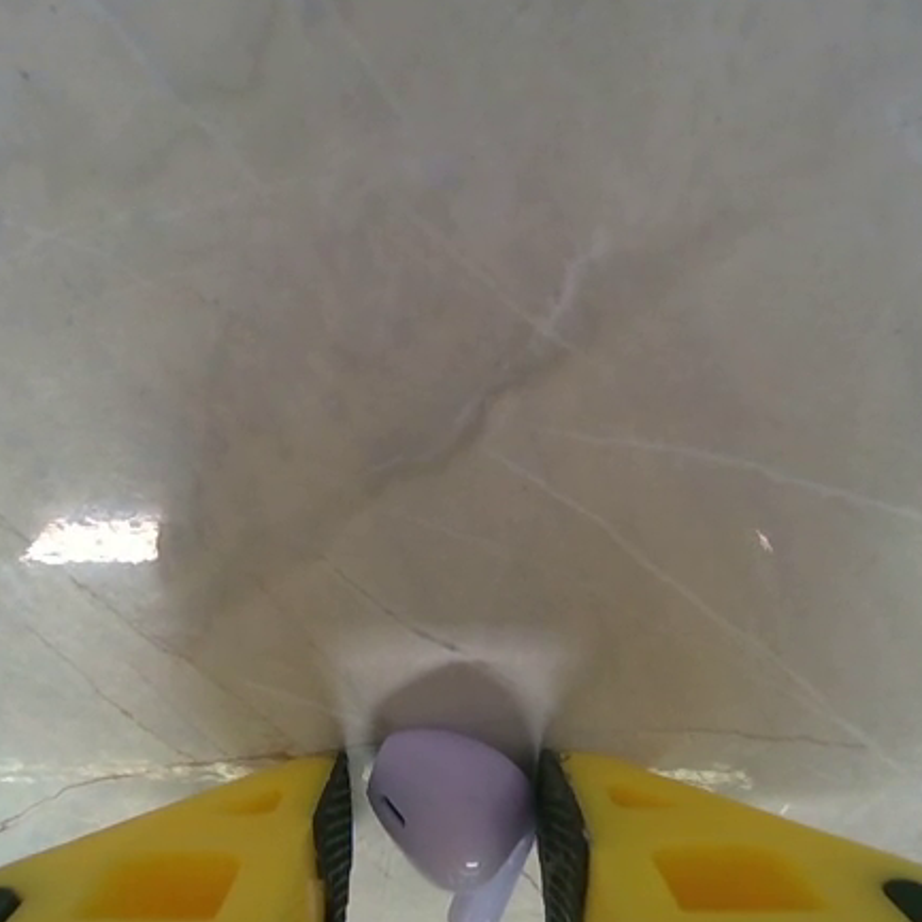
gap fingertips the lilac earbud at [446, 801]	0.9 cm
